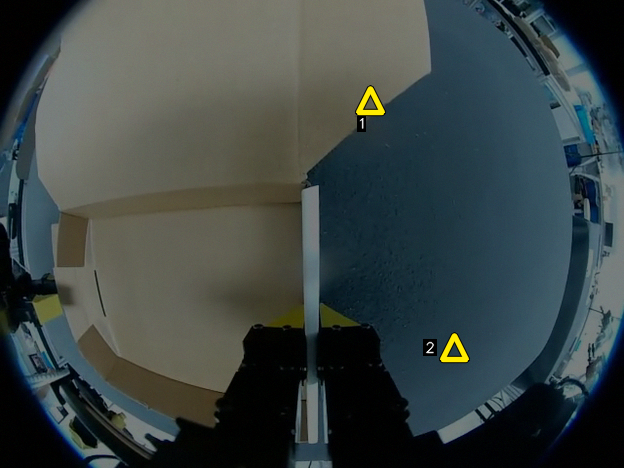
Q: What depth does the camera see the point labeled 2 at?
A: 0.119 m
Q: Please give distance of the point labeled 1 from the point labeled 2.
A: 0.192 m
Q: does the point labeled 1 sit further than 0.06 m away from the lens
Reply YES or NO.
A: YES
